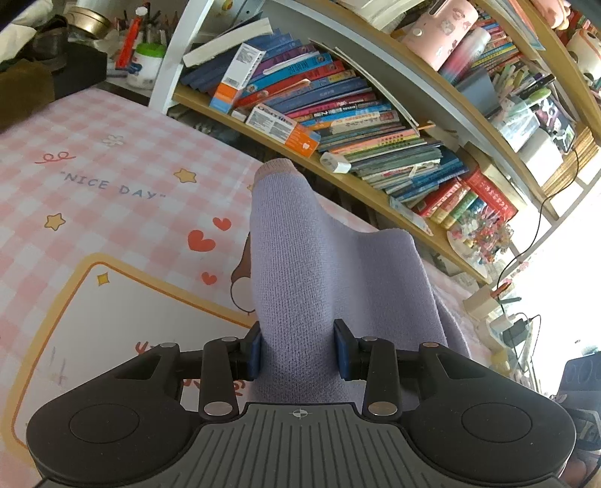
**Question:** Is the bookshelf at (338, 112) less than 20 centimeters from the camera?
**Answer:** No

**Question:** Camera distance of the pink checked mat at (112, 195) (centimetres)? Tell me briefly.
**Answer:** Maybe 27 centimeters.

**Question:** Kindly provide the distance between the spot at pixel (426, 177) and the spot at pixel (456, 469). Report lengths in centimetres. Tell me briefly.
**Answer:** About 64 centimeters.

**Question:** Range to the spot at pixel (183, 80) (centimetres)? Tell me briefly.
**Answer:** The camera is 47 centimeters from the spot at pixel (183, 80).

**Question:** Distance from camera to the spot at pixel (456, 469): does it exceed 7 centimeters?
**Answer:** No

**Question:** Find the depth of the spot at pixel (482, 337). Report lengths in centimetres. Tell me briefly.
**Answer:** It's about 51 centimeters away.

**Question:** What's the as-the-crow-flies distance from the pink checked mat at (112, 195) to the bookshelf at (338, 112) (centimetres)? Tell me briefly.
**Answer:** Somewhere around 43 centimeters.

